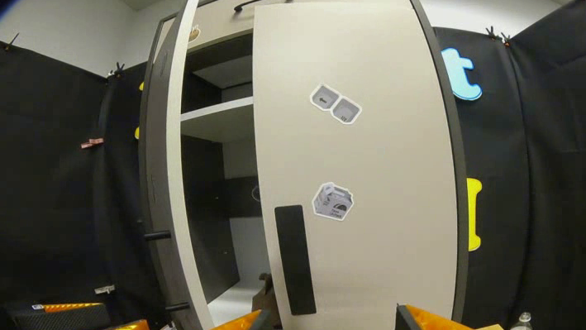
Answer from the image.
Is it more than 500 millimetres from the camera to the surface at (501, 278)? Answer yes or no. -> yes
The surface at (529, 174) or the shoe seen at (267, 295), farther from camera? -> the surface at (529, 174)
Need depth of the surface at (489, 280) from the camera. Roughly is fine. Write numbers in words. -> seven hundred fifty-seven millimetres
